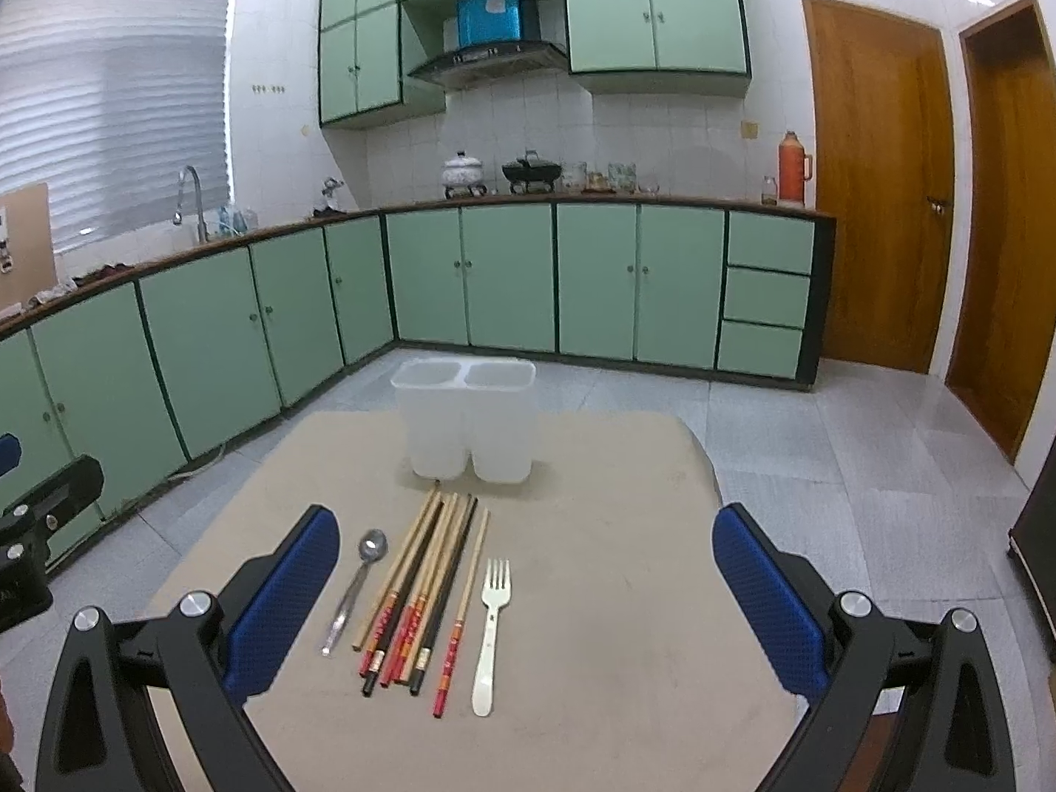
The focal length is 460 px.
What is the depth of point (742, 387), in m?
1.841
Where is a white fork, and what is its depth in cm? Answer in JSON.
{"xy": [489, 631], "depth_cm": 32.2}
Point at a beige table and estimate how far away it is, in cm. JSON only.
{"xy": [599, 676], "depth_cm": 28.1}
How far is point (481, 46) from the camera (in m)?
1.695
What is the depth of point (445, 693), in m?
0.268
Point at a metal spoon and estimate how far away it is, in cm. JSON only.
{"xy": [356, 588], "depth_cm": 36.3}
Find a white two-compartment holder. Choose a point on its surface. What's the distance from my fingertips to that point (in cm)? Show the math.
Where the fingertips would meet: at (531, 509), depth ≈ 12.9 cm
White two-compartment holder: at (466, 421), depth ≈ 48.5 cm
Ahead = object depth − fingertip depth = 48.5 − 12.9 = 35.6 cm
Right of the fingertips ≈ -6.6 cm
Down from the fingertips ≈ 0.3 cm
Distance = √(ahead² + right² + down²) = √(35.6² + (-6.6)² + 0.3²) = 36.2 cm
